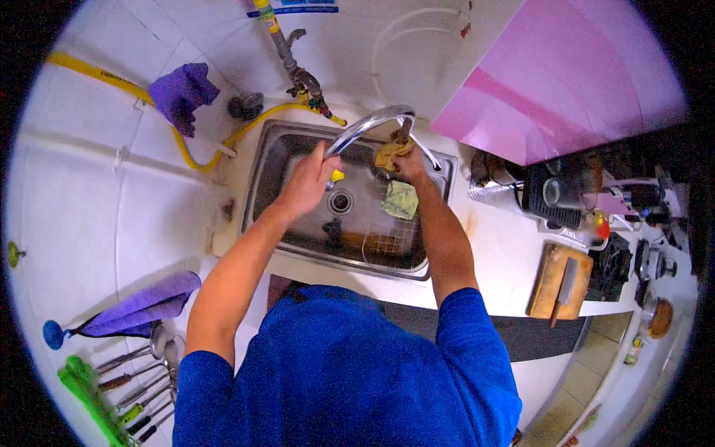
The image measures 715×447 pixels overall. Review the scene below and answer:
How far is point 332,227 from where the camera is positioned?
3.007ft

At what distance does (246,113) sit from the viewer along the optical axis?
2.208 feet

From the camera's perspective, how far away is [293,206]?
36.4 cm

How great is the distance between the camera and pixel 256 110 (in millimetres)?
675

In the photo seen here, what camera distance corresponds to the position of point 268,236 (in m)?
0.35

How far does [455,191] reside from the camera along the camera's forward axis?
0.71 meters

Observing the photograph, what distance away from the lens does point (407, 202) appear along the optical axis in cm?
79.9

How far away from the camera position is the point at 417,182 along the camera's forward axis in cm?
55.6

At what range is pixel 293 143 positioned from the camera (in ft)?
2.52
